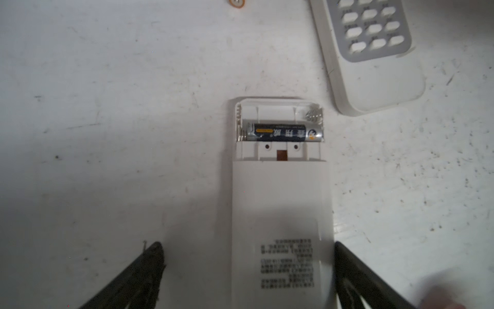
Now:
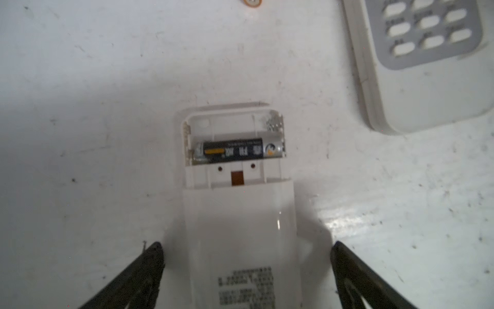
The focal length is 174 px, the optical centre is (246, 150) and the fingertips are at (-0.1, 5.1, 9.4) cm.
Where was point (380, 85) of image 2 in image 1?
[343, 73]
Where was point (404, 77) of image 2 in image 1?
[360, 68]
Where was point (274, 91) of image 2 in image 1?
[258, 78]
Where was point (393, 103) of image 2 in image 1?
[353, 88]
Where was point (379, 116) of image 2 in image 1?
[343, 98]
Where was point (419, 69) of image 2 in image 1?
[370, 62]
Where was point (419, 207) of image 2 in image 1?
[378, 177]
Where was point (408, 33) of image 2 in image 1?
[360, 35]
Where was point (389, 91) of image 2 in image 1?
[349, 78]
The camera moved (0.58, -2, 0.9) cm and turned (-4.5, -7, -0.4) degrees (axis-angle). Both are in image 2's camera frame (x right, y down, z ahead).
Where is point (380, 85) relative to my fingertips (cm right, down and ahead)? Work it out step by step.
In image 1: (343, 73)
Lens distortion: small, but non-square pixels can throw off triangulation
Depth by eye: about 7.8 cm
Right of the camera: about 6.0 cm
Down from the camera: about -2.7 cm
From the fingertips = (right, down, depth) - fingertips = (6.0, -2.7, 7.8) - (-0.1, 5.1, 9.4) = (6.1, -7.8, -1.6) cm
Between the fingers? no
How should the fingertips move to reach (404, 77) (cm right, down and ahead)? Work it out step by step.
In image 1: (360, 68)
Lens distortion: small
Without the rotation = (360, 68) rotated by (4.5, 7, 0.4) degrees = (400, 42)
Disparity in y = 42 - 77 = -35 px
Pixels from centre = 42 - 150 = -108 px
Depth = (focal length * move down - pixels from centre * move ahead) / disparity = (174 * (-2) - (-108) * 0.9) / (-35) = (-348 - (-97.2)) / (-35) = -250.8 / (-35) = 7.2 cm
Right of the camera: about 6.6 cm
Down from the camera: about -2.8 cm
From the fingertips = (right, down, depth) - fingertips = (6.6, -2.8, 7.2) - (-0.1, 5.1, 9.4) = (6.7, -7.9, -2.2) cm
Between the fingers? no
